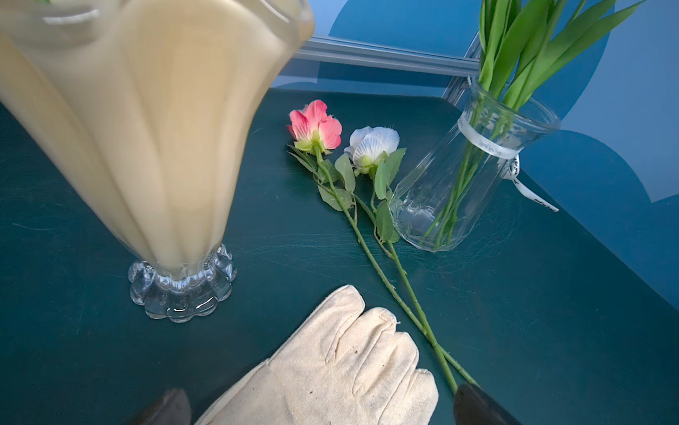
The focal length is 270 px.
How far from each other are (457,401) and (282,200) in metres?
0.29

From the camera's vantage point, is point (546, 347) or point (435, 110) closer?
point (546, 347)

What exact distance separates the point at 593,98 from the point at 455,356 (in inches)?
22.87

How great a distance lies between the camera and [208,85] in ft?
0.32

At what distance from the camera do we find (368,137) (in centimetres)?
39.6

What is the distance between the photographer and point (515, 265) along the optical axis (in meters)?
0.41

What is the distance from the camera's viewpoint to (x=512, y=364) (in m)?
0.30

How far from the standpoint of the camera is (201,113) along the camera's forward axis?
10.5 centimetres

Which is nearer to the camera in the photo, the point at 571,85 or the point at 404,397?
the point at 404,397

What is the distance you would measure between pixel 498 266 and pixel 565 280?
12.1 cm

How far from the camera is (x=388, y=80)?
0.65 meters

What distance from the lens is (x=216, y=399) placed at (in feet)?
0.64

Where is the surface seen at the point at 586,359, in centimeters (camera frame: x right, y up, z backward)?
(30.1, -16.8, -34.3)

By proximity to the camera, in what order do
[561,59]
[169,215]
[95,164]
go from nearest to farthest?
1. [95,164]
2. [169,215]
3. [561,59]

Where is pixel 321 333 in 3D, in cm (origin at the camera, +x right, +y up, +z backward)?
(-1.7, -10.5, -24.7)

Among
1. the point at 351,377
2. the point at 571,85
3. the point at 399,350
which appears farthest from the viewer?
the point at 571,85

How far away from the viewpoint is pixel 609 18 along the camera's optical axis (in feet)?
0.87

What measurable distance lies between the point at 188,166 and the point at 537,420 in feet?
1.22

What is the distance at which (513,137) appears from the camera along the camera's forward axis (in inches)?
10.65

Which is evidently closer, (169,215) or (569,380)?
(169,215)

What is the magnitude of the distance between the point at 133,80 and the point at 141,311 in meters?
0.20

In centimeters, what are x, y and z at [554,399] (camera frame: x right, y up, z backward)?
(22.8, -18.6, -29.3)

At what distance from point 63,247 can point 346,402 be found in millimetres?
277
